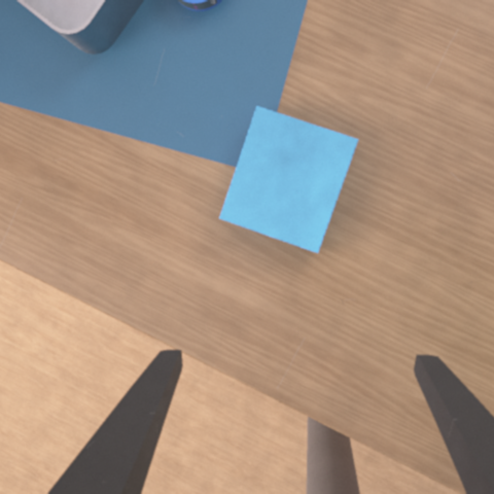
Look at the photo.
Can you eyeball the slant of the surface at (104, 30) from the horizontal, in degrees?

90

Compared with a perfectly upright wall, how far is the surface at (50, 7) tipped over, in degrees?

90

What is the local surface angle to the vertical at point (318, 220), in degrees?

90

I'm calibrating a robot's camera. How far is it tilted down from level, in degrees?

80

